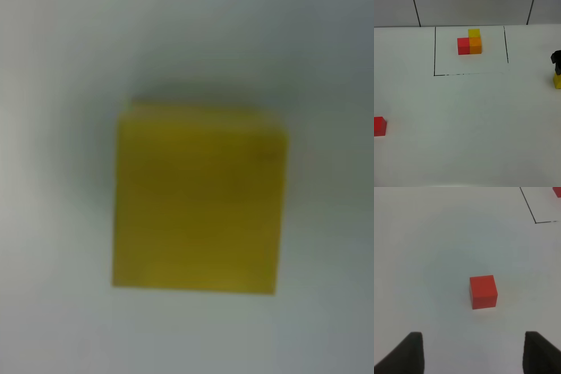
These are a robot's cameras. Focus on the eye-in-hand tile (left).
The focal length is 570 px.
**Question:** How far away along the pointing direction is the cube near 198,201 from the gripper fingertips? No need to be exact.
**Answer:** About 5 cm.

